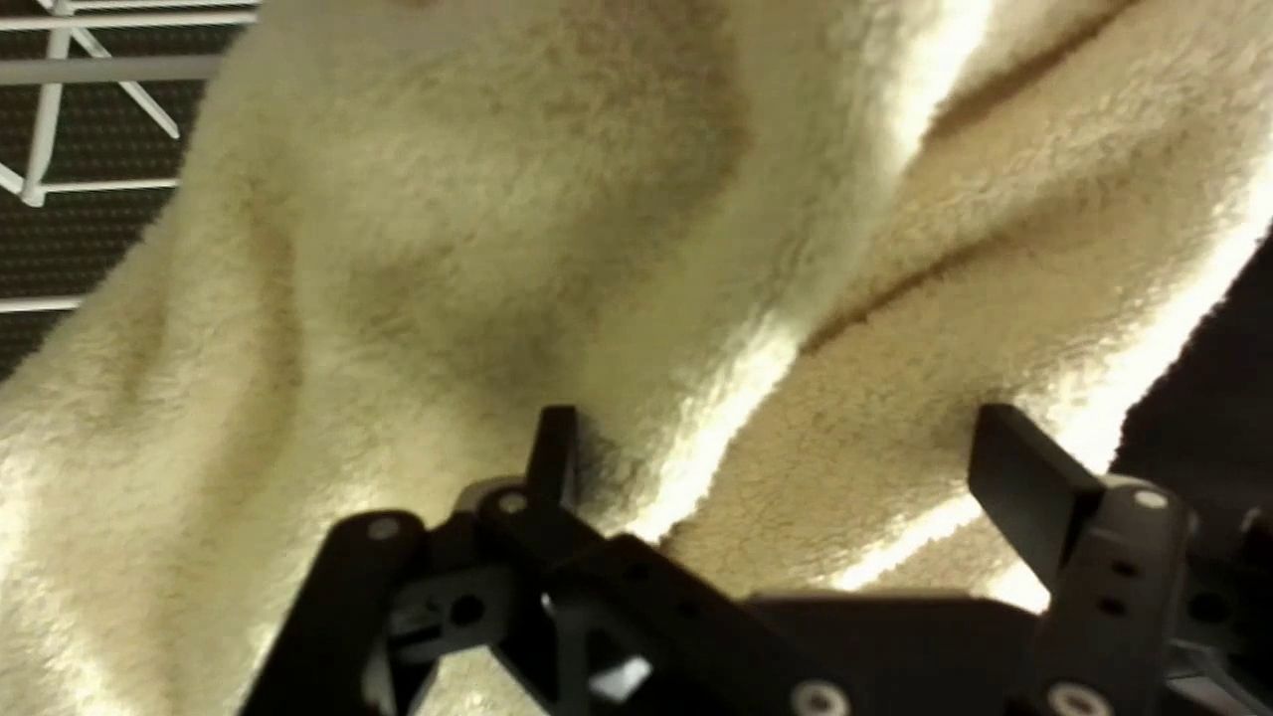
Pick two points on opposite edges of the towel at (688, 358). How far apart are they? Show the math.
True size ≈ 24.8 cm
Endpoints: (27, 358), (1176, 358)
Size in the image = 1176 - 27 = 1149 px
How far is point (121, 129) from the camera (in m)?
1.066
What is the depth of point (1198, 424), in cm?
80.5
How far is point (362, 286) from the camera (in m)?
0.145
